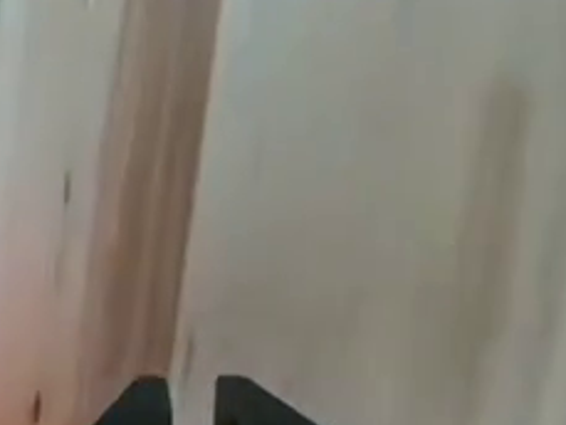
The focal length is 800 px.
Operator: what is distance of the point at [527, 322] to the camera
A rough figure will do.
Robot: The depth is 159 mm.
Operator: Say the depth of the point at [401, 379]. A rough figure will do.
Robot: The depth is 157 mm.
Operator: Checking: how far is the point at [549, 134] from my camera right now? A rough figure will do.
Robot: It's about 157 mm away.
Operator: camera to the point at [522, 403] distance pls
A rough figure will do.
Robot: Around 160 mm.
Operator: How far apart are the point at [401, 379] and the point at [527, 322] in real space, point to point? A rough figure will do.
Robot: 25 mm
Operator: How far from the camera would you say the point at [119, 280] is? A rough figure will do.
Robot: Roughly 150 mm from the viewpoint.
